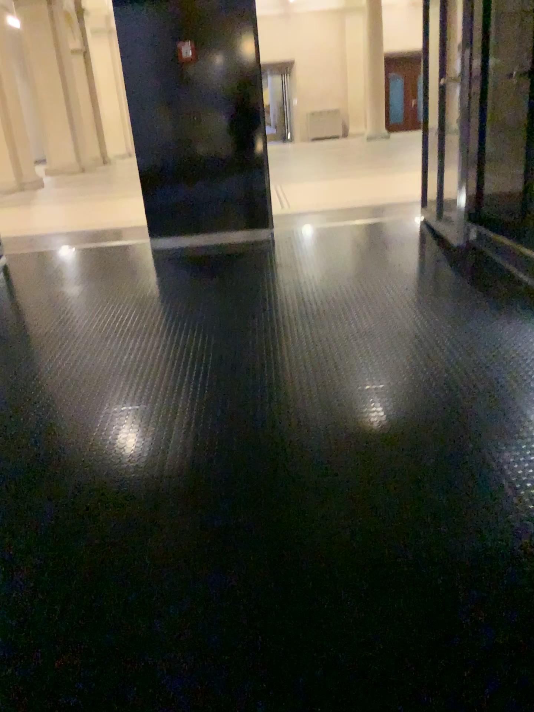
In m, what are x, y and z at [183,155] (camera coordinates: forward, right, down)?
(4.80, -0.67, -1.56)

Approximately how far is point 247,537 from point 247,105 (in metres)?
3.80

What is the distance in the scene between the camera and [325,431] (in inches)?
90.3

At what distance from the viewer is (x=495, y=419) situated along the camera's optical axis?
7.40 ft

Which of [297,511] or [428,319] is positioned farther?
[428,319]

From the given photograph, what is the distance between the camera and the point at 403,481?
77.2 inches

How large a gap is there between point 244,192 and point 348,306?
1.83 metres

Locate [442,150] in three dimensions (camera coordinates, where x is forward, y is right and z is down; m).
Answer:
(3.95, 1.18, -1.32)

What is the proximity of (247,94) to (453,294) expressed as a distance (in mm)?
2368

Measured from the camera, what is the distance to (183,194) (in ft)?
16.2

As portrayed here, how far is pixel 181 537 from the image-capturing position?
180 centimetres

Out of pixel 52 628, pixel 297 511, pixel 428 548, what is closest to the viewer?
pixel 52 628

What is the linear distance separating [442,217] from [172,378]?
2.33 meters

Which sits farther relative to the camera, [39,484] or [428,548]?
[39,484]

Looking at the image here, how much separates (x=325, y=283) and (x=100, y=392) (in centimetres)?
178

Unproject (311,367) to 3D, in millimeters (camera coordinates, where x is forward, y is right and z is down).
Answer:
(2791, 216, 89)

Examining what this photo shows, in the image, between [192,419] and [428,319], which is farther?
[428,319]

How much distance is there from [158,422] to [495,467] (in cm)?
128

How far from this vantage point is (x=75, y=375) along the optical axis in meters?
2.83

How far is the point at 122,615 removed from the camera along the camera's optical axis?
1531 millimetres

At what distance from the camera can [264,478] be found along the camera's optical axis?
2.04 meters

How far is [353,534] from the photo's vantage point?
1.74 m

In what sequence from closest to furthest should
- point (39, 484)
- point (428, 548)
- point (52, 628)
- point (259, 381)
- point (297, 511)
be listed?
point (52, 628), point (428, 548), point (297, 511), point (39, 484), point (259, 381)
